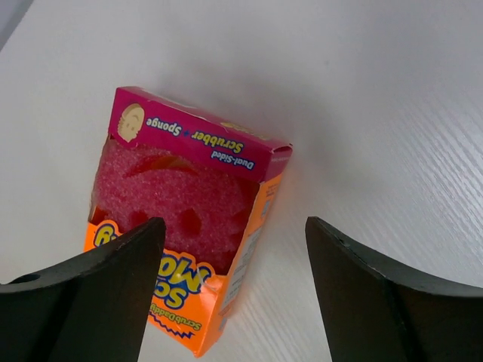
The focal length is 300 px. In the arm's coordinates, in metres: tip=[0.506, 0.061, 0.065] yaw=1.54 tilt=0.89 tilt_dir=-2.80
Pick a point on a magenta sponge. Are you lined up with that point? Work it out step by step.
Magenta sponge: pixel (143, 182)
Spot straight below the gripper: (236, 222)
Error right in the picture ≈ -0.059 m
Error up in the picture ≈ 0.019 m
Picture right, in the arm's axes = (cos(yaw), sin(yaw)) = (cos(1.54), sin(1.54)) = (0.031, 1.000)
Picture up, in the arm's axes = (-sin(yaw), cos(yaw)) = (-1.000, 0.031)
Move = error right · picture right + error up · picture up = -0.059 · (0.031, 1.000) + 0.019 · (-1.000, 0.031) = (-0.021, -0.058) m
Goal = tip + move = (0.506, 0.061) + (-0.021, -0.058) = (0.485, 0.003) m
Distance to move = √((-0.021)² + (-0.058)²) = 0.062 m
Lined up (within 0.02 m)? 0.062 ≥ 0.02, so no
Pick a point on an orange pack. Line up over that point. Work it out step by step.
Orange pack: pixel (193, 297)
Spot straight below the gripper: (236, 222)
Error right in the picture ≈ -0.027 m
Error up in the picture ≈ -0.044 m
Picture right, in the arm's axes = (cos(yaw), sin(yaw)) = (cos(1.54), sin(1.54)) = (0.031, 1.000)
Picture up, in the arm's axes = (-sin(yaw), cos(yaw)) = (-1.000, 0.031)
Move = error right · picture right + error up · picture up = -0.027 · (0.031, 1.000) + (-0.044) · (-1.000, 0.031) = (0.043, -0.028) m
Goal = tip + move = (0.506, 0.061) + (0.043, -0.028) = (0.549, 0.033) m
Distance to move = √(0.043² + (-0.028)²) = 0.051 m
Lined up already (within 0.02 m)? 0.051 ≥ 0.02, so no
